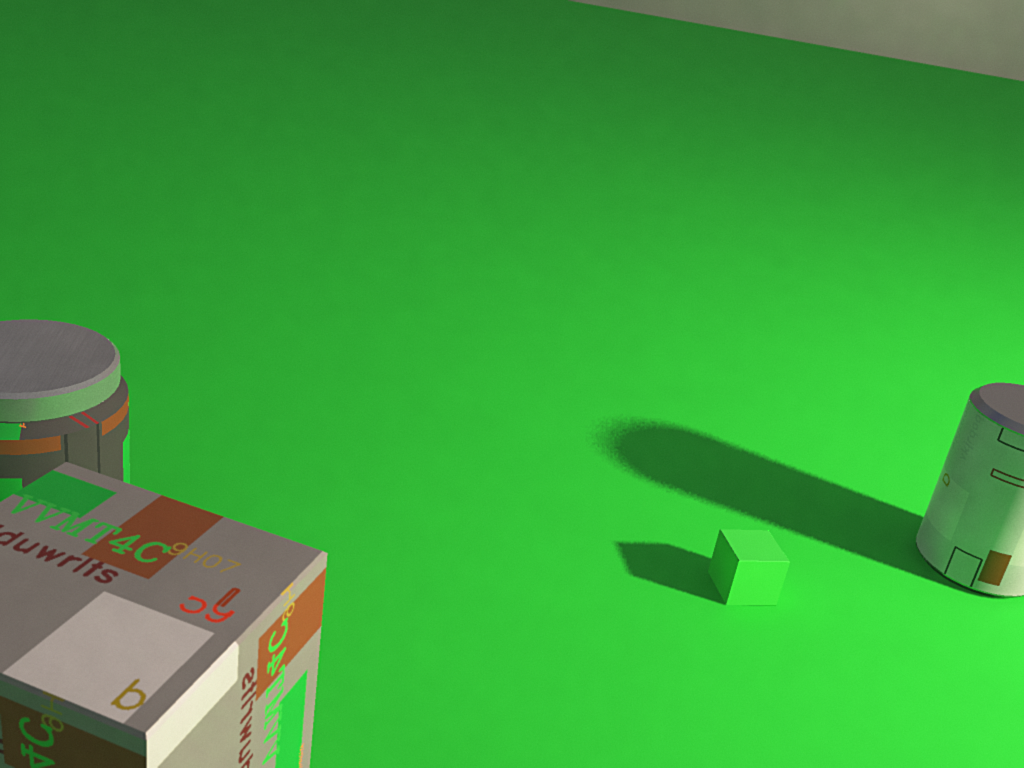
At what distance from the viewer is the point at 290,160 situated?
124.4 cm

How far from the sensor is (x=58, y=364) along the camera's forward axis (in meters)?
0.474

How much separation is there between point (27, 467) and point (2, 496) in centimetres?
1.8

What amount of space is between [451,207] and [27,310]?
0.509 m

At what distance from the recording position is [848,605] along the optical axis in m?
0.590

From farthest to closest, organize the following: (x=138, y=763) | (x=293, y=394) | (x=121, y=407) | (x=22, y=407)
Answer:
(x=293, y=394) → (x=121, y=407) → (x=22, y=407) → (x=138, y=763)

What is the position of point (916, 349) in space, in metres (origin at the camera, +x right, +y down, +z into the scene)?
(0.378, -0.032, 0.977)

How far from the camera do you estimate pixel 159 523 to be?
232 mm

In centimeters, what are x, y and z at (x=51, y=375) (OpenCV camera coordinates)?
(-20.4, -0.4, 46.4)

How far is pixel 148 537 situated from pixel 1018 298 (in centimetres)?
115.2

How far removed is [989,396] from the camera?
0.607 m

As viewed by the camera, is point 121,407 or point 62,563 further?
point 121,407

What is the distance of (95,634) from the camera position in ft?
0.649

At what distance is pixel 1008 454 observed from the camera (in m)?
0.582

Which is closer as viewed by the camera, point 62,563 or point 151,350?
point 62,563

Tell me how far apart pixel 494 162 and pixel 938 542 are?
890 millimetres

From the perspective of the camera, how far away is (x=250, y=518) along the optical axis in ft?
1.906
